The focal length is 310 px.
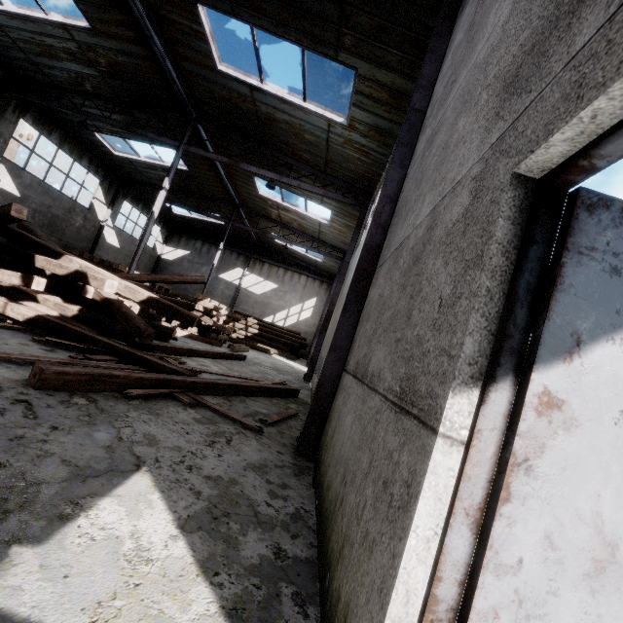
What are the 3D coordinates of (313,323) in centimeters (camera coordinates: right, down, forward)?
(22, 109, 2794)

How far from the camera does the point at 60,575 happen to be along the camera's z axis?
1402 mm

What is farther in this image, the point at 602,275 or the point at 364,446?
the point at 364,446

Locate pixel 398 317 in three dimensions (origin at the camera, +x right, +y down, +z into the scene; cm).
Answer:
(59, 4, 211)

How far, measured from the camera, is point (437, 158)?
258 cm

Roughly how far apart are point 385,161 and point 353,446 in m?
10.4

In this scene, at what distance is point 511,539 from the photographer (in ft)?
3.19

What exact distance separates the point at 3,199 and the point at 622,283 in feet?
68.7

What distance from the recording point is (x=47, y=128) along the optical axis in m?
15.3

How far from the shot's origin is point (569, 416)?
3.33ft

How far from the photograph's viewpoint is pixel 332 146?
10.9 m

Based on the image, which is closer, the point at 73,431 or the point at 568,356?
the point at 568,356

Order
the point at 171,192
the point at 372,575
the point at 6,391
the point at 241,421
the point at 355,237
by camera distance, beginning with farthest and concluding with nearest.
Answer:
the point at 171,192, the point at 355,237, the point at 241,421, the point at 6,391, the point at 372,575

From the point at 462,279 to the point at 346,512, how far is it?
1.47m

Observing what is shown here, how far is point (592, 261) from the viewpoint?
107 cm

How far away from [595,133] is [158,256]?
31.4 metres

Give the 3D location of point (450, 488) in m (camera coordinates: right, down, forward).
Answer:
(0.47, 0.60, 1.05)

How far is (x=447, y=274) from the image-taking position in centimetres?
148

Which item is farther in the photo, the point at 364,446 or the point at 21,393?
the point at 21,393

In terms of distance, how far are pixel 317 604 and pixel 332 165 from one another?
12564mm

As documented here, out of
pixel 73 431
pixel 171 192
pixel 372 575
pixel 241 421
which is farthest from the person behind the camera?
pixel 171 192

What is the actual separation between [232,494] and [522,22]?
140 inches

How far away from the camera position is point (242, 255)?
28.5 metres
